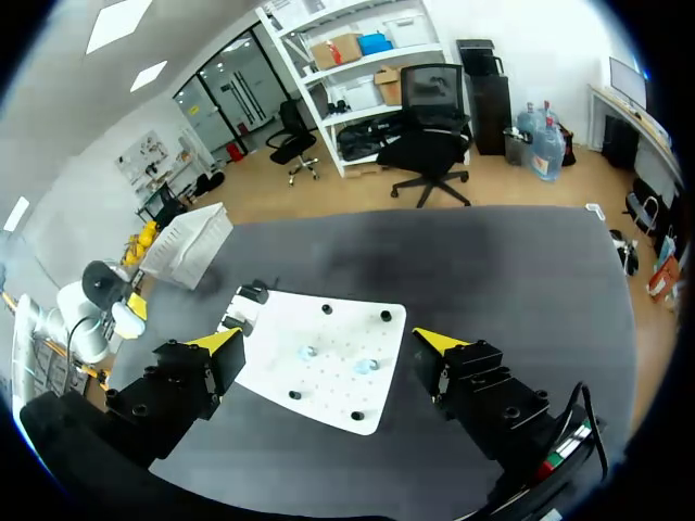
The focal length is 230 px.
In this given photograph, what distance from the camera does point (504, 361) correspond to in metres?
0.17

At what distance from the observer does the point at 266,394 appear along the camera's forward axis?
248 mm

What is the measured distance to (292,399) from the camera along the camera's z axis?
0.23 m

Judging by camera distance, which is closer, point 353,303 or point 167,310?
point 353,303

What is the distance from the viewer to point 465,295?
0.24 metres

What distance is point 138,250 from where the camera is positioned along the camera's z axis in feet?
7.17

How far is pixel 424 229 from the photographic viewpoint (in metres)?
0.34

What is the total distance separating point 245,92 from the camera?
3183 mm

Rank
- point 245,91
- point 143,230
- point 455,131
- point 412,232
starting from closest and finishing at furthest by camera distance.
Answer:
point 412,232 < point 455,131 < point 143,230 < point 245,91

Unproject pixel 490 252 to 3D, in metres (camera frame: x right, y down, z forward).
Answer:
(0.213, -0.001, 0.263)

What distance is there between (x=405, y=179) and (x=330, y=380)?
1.75m

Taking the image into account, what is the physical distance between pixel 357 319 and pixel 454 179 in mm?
1610

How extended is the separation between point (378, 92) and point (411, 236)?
156.1cm

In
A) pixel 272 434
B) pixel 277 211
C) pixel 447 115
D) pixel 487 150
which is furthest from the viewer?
pixel 277 211

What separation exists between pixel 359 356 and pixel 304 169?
256.4 centimetres

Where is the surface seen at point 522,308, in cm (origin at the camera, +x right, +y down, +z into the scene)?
(22.2, 6.6, 19.7)

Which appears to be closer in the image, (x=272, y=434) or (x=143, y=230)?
(x=272, y=434)

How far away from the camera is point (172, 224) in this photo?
2.245 feet

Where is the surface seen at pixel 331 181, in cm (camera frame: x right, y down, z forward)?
(-2.6, -66.9, 209.7)

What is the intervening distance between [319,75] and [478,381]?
6.323 feet

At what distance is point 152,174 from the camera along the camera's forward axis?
323.1cm

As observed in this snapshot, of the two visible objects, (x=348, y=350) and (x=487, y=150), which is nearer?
(x=348, y=350)

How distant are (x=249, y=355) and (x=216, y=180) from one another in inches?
164.33
